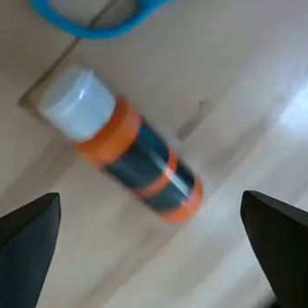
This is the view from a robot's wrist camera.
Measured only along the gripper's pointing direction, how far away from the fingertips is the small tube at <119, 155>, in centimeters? Approx. 2.7 centimeters.
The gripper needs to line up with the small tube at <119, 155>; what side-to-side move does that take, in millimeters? Just about 16 millimeters left.
